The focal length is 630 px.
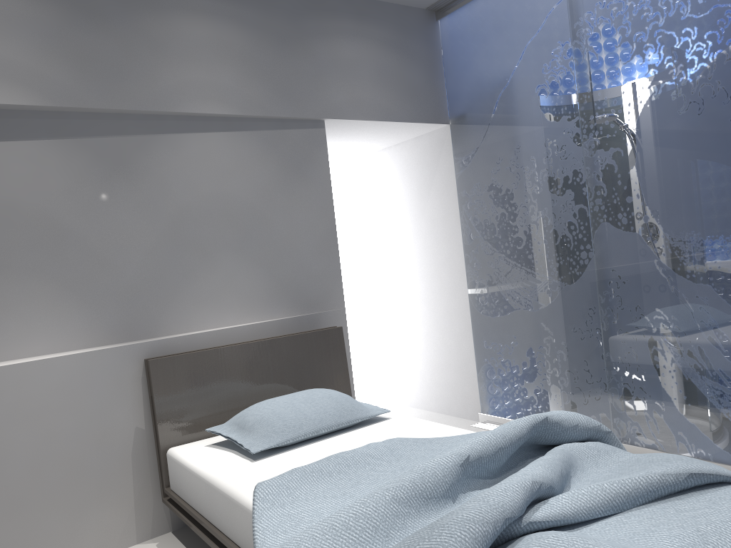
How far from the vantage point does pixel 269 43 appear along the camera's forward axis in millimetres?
3457

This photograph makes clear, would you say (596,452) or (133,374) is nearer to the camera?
(596,452)

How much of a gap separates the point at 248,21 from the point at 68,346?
1.90 m

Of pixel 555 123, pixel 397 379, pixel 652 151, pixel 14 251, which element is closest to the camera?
pixel 14 251

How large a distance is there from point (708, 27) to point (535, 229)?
133 centimetres

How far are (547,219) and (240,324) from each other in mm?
1796

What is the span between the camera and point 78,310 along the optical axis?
2.91 meters

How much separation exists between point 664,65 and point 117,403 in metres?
2.92

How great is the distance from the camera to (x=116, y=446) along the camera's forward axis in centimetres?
283

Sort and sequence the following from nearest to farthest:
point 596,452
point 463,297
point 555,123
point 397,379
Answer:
point 596,452, point 555,123, point 463,297, point 397,379

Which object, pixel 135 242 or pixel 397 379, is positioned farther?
pixel 397 379

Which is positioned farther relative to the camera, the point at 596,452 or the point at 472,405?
the point at 472,405

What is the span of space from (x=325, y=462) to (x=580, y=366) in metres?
1.92

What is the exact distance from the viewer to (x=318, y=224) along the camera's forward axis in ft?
11.9

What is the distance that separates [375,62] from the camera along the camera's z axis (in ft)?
12.7

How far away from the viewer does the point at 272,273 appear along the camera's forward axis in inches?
136

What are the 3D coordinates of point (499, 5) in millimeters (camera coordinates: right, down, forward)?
(784, -1574, 3706)

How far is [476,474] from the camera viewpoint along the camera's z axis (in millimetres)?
1854

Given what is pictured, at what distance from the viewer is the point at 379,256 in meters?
5.04

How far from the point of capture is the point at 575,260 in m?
3.44

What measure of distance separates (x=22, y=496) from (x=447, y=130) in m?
3.16

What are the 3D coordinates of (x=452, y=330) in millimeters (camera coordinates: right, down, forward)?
(602, 389, 4395)

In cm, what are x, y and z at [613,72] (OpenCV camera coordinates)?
(122, -99, 311)
